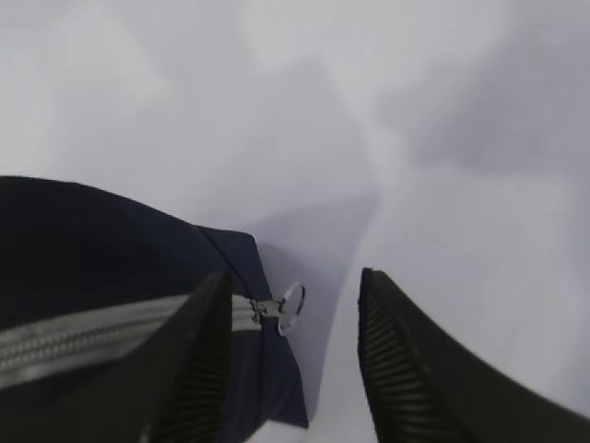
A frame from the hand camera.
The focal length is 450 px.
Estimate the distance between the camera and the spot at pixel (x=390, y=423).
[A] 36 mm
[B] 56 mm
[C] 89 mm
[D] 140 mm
[C]
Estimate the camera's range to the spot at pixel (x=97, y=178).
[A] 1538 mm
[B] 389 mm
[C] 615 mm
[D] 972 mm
[B]
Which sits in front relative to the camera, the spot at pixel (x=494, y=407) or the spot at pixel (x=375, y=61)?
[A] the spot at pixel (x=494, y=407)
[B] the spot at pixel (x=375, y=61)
[A]
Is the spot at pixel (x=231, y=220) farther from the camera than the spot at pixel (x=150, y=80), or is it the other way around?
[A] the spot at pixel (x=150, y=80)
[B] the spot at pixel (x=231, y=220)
[A]
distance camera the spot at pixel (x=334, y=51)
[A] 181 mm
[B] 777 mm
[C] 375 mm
[C]
